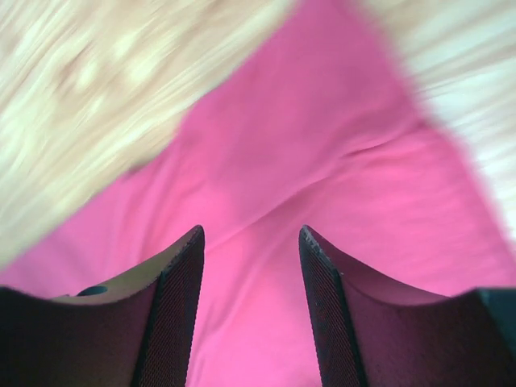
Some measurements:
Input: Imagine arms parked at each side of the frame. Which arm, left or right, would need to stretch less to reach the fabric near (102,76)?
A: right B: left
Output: B
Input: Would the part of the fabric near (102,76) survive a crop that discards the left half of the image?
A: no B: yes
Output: A
